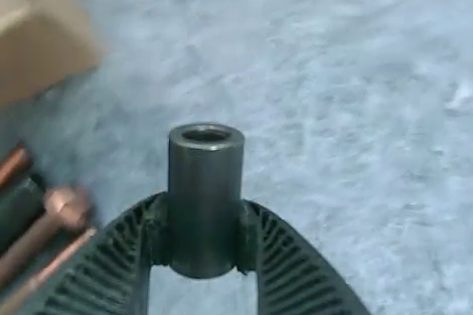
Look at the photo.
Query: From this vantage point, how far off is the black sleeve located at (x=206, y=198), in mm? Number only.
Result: 110
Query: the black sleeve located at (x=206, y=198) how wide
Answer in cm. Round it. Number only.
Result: 2
